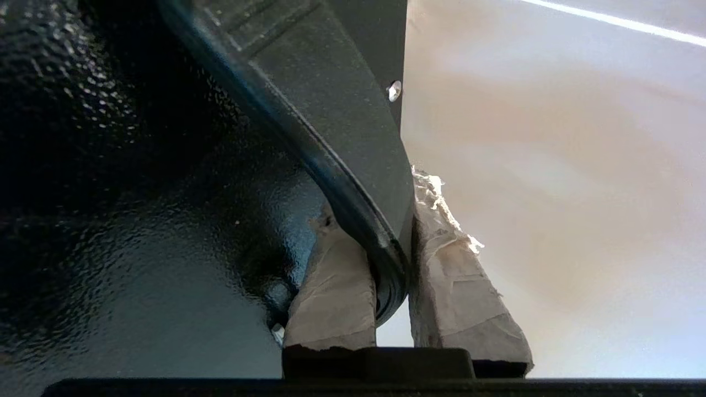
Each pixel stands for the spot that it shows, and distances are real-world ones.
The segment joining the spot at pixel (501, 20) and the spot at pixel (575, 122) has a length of 142 mm.
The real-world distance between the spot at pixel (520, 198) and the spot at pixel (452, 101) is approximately 136 mm.
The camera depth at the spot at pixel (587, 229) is 362 mm.
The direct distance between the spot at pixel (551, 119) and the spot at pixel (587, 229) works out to 120 mm.
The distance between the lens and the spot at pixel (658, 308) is 335 mm.
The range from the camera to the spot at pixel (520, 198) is 387 mm.
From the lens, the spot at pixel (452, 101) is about 418 mm away.
